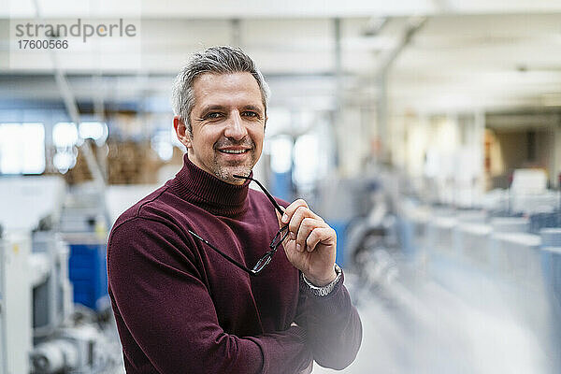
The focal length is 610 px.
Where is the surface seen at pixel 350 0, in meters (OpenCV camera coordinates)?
(0.25, -0.67, 2.20)

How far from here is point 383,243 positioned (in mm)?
3746

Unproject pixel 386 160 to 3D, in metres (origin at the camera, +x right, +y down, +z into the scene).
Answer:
(0.57, -0.14, 3.24)

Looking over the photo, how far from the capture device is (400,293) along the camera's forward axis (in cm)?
351

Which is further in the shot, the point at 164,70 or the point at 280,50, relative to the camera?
the point at 280,50

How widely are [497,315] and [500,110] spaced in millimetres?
766

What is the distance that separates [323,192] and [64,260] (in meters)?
1.62

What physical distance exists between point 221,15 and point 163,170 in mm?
1384

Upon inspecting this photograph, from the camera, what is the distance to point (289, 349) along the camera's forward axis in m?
0.83

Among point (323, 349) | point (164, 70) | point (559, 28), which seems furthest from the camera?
point (164, 70)

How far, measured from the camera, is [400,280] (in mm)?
3678

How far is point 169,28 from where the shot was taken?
1.84m

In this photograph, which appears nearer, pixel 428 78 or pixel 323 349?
pixel 323 349

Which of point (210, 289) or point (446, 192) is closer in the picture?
point (210, 289)

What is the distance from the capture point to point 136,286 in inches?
29.3

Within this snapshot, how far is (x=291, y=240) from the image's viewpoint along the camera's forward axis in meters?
0.82

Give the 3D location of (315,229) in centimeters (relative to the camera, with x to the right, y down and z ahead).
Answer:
(4, 5, 77)

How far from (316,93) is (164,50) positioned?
1.79 metres

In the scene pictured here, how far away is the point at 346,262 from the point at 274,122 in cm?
159

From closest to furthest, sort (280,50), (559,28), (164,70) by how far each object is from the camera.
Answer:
(559,28), (164,70), (280,50)

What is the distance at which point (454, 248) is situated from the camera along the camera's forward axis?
2.76m

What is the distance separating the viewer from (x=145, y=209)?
2.56 feet

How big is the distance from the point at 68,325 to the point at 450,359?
1828 millimetres
